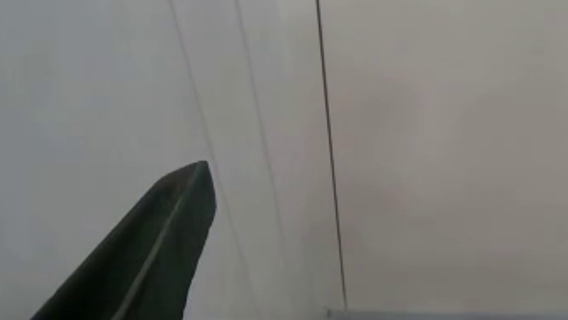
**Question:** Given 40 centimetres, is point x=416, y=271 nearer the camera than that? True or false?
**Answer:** False.

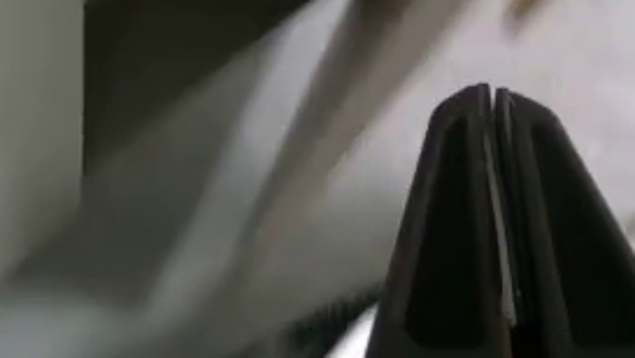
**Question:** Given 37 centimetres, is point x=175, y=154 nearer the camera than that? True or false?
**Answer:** False.

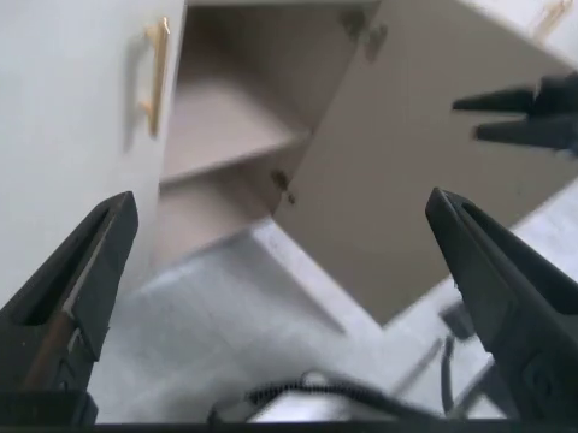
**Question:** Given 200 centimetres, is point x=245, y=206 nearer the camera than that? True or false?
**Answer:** True.

